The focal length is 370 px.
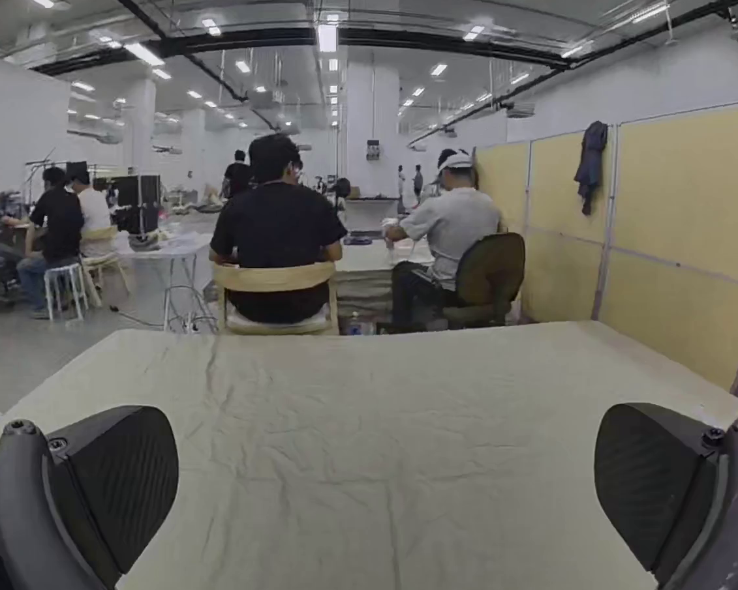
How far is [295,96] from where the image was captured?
7162 millimetres

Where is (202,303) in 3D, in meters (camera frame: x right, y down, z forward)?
(-1.050, 0.082, 2.212)

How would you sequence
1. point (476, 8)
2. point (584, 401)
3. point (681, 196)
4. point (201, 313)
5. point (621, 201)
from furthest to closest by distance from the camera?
1. point (476, 8)
2. point (201, 313)
3. point (621, 201)
4. point (681, 196)
5. point (584, 401)

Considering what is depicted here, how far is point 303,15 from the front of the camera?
5.273 m

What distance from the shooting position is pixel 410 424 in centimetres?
86.0

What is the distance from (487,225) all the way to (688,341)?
116.3cm

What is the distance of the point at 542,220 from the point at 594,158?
737 millimetres

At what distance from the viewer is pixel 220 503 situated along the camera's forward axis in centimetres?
60.1

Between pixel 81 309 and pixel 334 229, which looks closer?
pixel 334 229

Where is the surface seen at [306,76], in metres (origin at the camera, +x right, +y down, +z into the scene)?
(-1.402, -4.572, 6.837)

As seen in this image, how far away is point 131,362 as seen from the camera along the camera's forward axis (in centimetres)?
105.7

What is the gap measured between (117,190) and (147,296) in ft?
11.714

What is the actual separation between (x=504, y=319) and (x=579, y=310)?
1.872ft

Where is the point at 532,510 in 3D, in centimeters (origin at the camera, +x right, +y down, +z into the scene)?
(28.5, 40.6, 57.0)

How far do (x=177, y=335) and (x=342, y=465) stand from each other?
907 mm

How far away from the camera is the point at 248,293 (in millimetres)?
1561

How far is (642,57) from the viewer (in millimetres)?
5047

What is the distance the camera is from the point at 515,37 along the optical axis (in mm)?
5886

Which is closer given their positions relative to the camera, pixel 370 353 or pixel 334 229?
pixel 370 353

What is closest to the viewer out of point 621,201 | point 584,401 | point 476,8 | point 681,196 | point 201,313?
point 584,401

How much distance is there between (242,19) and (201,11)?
0.852m

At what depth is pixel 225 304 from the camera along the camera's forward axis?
5.308ft
